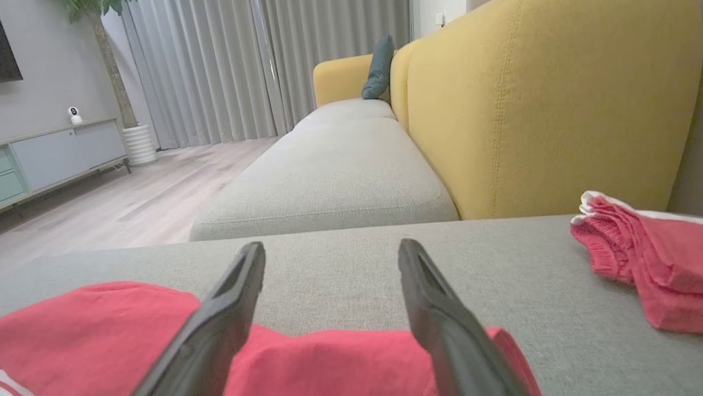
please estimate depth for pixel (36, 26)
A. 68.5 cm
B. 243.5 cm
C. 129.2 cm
B. 243.5 cm

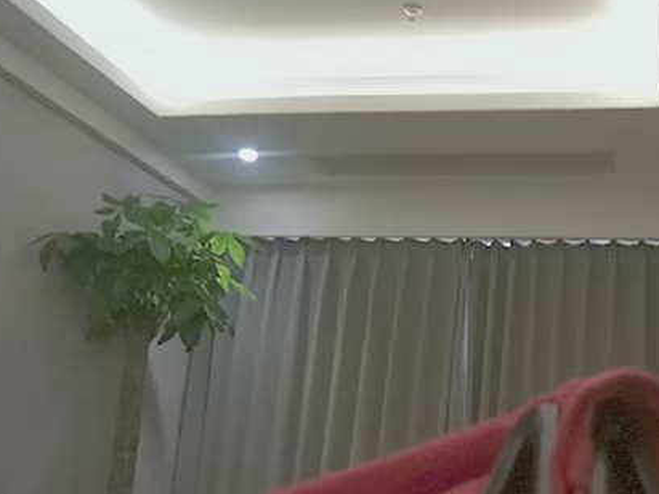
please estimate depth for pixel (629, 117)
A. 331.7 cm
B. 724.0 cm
A. 331.7 cm

